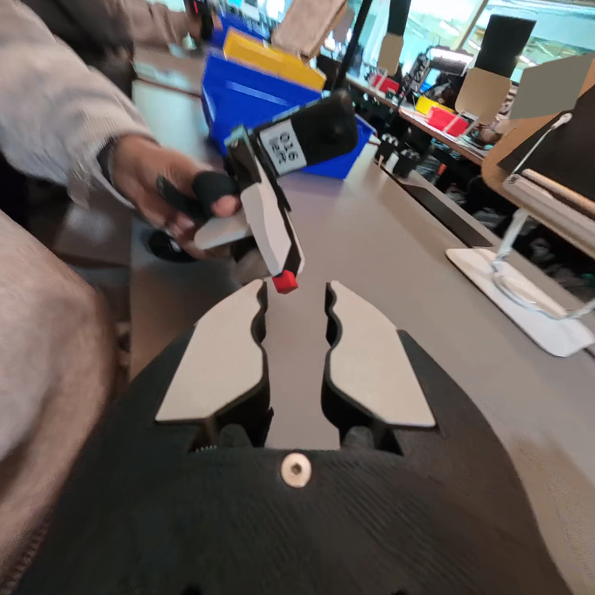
Q: Relative to the camera, is the yellow bin near (273, 61) farther off than the blue bin near (257, 96)?
A: yes
Q: Estimate the depth separation of the grey table near (402, 257) relative to the cube near (285, 282). Use cm.
A: 26.2 cm
Q: Measure the yellow bin near (273, 61) to the blue bin near (257, 96), straight line. Use cm.
A: 51.7 cm
Q: The surface at (297, 48) is how far from the camera, in cm?
A: 98.9 cm
Q: Tell me the distance from the camera to the surface at (440, 28). Use cm.
A: 499.0 cm
